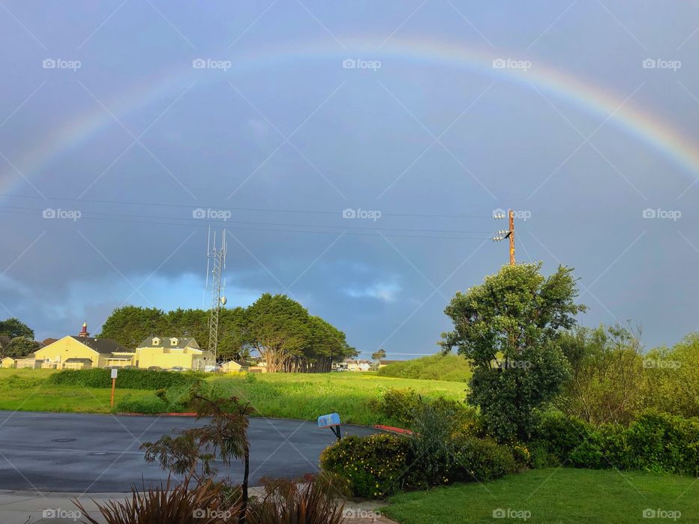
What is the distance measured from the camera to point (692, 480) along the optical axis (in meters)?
12.5

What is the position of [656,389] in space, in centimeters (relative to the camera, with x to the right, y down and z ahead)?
(985, 410, 1637)

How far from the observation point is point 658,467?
13.8m

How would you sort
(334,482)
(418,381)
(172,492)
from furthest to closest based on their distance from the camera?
1. (418,381)
2. (334,482)
3. (172,492)

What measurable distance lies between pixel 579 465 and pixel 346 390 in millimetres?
22821

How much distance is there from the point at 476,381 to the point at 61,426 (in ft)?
63.6

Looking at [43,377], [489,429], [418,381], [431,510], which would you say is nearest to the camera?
[431,510]

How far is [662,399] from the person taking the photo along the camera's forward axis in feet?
52.9

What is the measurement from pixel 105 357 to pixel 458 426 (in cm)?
7653

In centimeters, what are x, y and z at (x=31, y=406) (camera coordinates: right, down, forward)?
(-2022, 923, 3232)

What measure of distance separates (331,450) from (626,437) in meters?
8.67

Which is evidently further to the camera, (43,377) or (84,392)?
(43,377)

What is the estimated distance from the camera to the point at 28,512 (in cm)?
866

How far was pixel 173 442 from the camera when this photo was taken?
19.6ft

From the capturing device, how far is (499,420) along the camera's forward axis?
14847mm

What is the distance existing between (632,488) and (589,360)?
6320mm

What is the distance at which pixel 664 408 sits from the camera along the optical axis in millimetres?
16216

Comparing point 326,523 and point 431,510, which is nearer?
point 326,523

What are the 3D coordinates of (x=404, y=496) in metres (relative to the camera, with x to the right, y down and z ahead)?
(1.15, 4.90, 10.62)

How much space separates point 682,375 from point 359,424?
1510 cm

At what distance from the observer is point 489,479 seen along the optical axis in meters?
12.3

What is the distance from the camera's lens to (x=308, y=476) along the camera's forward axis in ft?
19.6

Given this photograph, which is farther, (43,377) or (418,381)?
(418,381)
